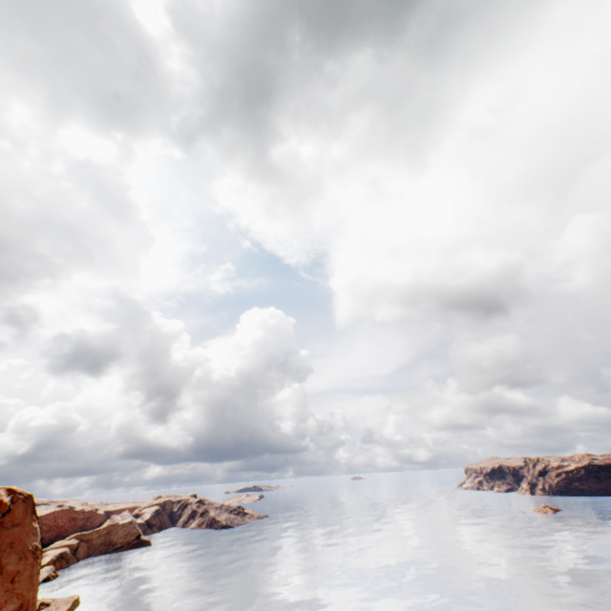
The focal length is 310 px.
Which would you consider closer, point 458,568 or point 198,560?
point 458,568

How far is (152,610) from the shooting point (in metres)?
49.6

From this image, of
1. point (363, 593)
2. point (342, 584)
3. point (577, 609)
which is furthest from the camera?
point (342, 584)

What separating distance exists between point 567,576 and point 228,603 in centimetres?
5673

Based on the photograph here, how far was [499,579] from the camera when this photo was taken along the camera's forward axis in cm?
5159

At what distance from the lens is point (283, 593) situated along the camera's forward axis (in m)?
52.6

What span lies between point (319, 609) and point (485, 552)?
42.7m

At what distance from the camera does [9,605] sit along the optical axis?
32.3 metres

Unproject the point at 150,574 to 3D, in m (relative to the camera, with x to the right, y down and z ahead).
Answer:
(-34.28, 59.38, 67.50)

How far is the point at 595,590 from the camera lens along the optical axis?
4566 centimetres

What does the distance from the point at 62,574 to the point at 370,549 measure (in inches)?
2889

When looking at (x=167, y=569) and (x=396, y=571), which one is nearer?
(x=396, y=571)

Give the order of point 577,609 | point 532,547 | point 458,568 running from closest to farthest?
point 577,609 → point 458,568 → point 532,547

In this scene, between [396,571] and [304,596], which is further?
[396,571]

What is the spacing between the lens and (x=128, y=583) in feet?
205

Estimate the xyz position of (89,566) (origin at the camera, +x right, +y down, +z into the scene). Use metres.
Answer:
(-54.28, 65.54, 76.69)

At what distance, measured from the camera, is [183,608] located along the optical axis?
163ft

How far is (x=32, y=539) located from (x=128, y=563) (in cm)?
5358

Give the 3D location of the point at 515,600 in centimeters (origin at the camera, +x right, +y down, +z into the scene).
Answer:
(3057, 4296, 4456)

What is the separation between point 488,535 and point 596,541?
21.8 m

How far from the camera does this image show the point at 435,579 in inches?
2124

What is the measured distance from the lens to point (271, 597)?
51.4 metres

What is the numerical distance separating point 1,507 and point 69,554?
216 ft
